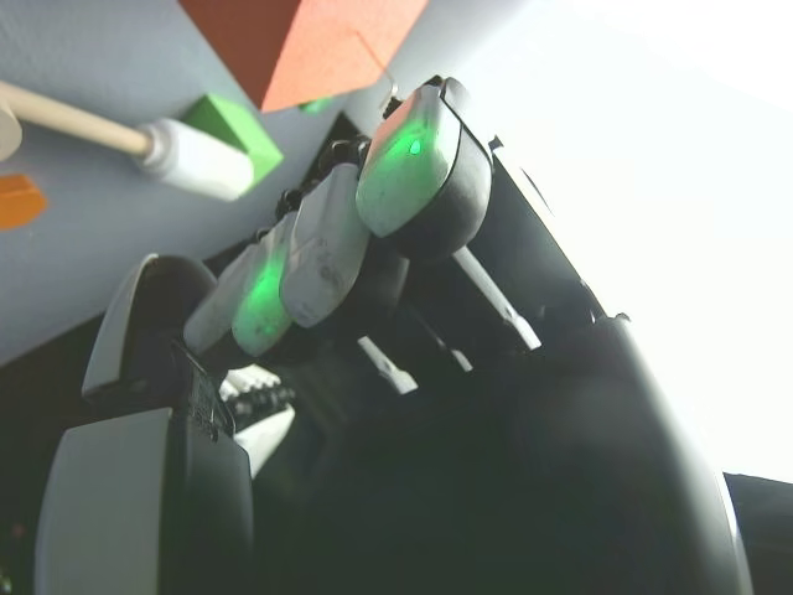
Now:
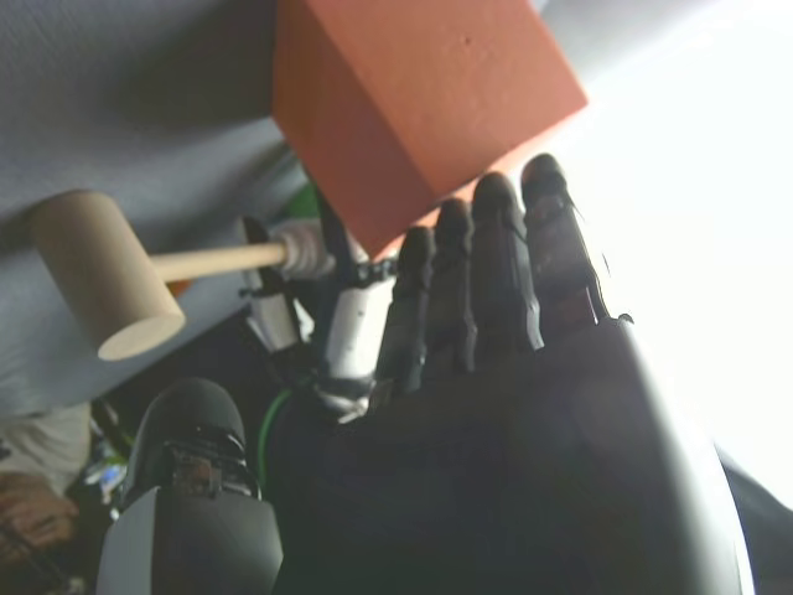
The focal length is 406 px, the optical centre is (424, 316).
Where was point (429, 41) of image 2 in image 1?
out of view
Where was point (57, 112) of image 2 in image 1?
out of view
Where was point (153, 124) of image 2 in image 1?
out of view
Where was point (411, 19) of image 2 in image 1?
out of view
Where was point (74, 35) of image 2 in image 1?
out of view
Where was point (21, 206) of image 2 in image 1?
out of view
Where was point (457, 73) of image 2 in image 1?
out of view
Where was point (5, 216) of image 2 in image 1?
out of view
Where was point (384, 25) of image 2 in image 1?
out of view
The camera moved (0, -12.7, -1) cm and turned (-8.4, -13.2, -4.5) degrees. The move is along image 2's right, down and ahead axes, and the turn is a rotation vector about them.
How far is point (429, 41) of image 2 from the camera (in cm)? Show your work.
Match in image 1: out of view, so can't triangulate
Depth ≈ 15.7 cm
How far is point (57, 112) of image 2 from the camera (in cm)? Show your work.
Match in image 1: out of view, so can't triangulate
Depth ≈ 13.9 cm
